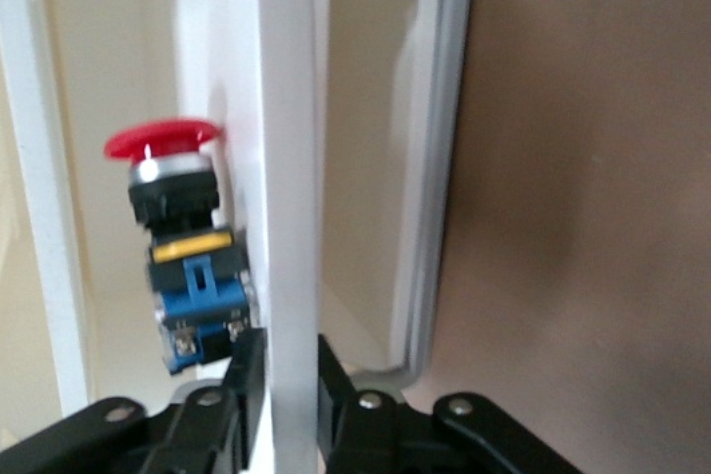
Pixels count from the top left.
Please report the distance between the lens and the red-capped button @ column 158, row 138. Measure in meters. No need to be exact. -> 0.18 m
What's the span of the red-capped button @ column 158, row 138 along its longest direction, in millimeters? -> 41 mm
